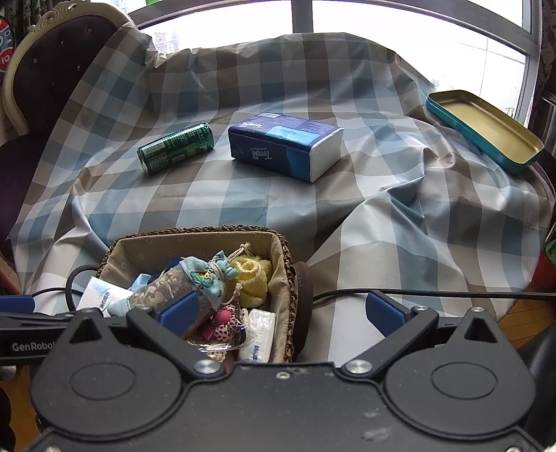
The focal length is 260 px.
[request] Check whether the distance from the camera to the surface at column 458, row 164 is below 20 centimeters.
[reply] no
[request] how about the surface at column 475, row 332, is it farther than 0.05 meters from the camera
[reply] yes
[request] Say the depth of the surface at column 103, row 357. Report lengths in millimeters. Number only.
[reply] 50
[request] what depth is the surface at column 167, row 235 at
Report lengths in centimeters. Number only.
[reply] 29.2
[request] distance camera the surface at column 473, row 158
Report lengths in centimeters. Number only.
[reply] 40.2
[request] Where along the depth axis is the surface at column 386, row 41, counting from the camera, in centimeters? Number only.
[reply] 74.3
